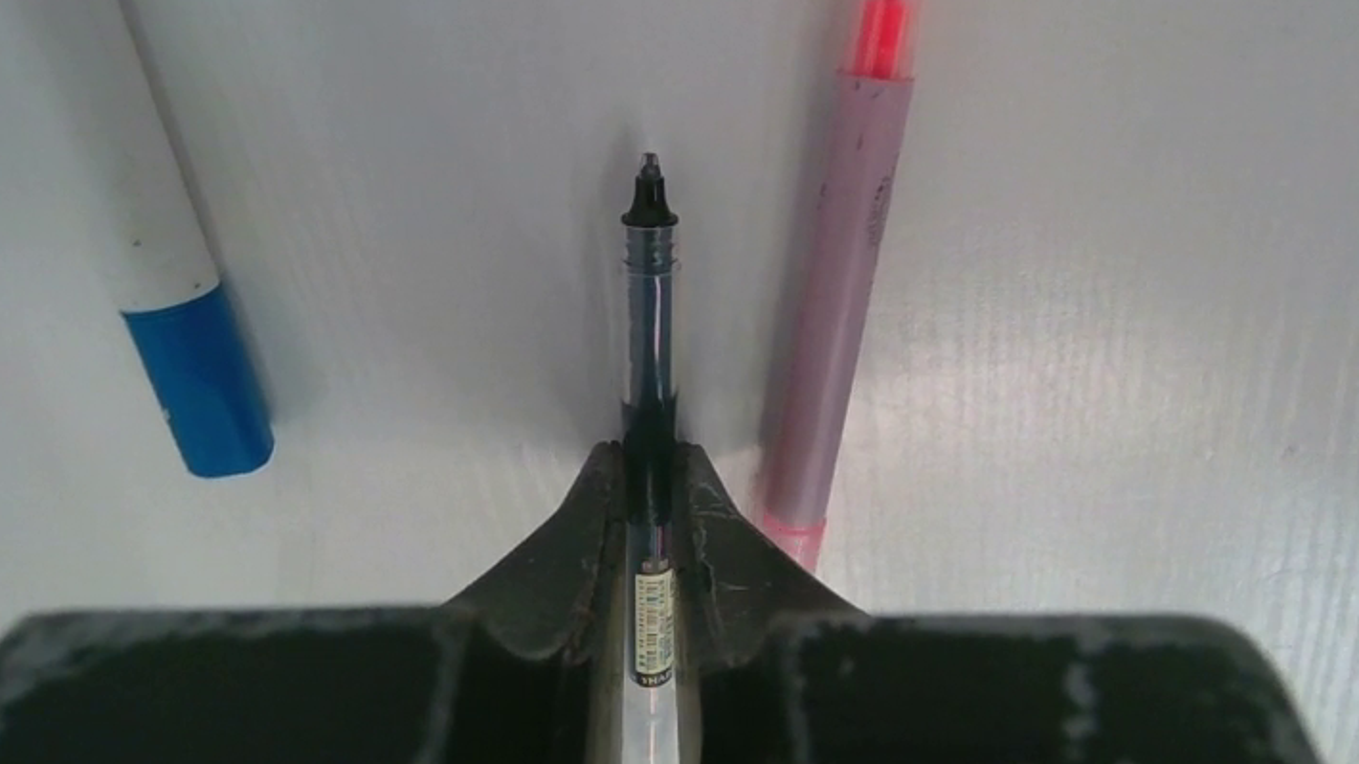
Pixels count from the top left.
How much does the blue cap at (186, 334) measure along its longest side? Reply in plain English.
Best guess, 3.1 cm.
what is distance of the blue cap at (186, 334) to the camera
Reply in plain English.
Its depth is about 13.3 cm.
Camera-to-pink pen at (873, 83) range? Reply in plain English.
The camera is 11.7 cm from the pink pen at (873, 83).
